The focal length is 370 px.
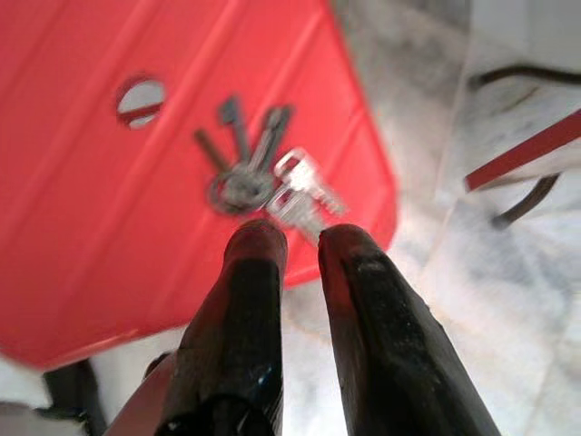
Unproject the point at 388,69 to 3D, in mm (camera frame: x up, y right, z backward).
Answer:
(276, 193, -697)

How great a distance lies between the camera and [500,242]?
66.6 centimetres

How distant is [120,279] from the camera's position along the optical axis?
0.716 ft

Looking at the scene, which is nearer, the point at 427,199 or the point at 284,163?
the point at 284,163

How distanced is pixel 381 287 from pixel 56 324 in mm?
220

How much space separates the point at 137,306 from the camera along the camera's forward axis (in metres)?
0.218

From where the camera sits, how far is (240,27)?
9.29 inches

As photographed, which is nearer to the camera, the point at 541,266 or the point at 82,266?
the point at 82,266

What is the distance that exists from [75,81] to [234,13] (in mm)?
109

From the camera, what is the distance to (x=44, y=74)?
0.229 metres

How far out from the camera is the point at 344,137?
22.8 cm

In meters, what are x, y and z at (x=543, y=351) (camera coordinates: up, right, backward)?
(-0.244, 0.457, -0.650)

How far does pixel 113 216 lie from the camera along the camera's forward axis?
22.1 cm

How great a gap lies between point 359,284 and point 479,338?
70.0 cm

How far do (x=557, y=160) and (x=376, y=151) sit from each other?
0.193m

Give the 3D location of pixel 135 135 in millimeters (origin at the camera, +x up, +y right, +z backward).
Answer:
(48, -94, -226)

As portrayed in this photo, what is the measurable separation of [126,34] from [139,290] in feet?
0.528

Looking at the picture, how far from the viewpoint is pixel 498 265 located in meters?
0.662

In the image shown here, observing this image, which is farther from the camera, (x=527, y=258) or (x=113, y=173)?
(x=527, y=258)

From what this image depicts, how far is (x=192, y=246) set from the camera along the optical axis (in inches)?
8.68

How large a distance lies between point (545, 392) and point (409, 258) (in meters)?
0.333
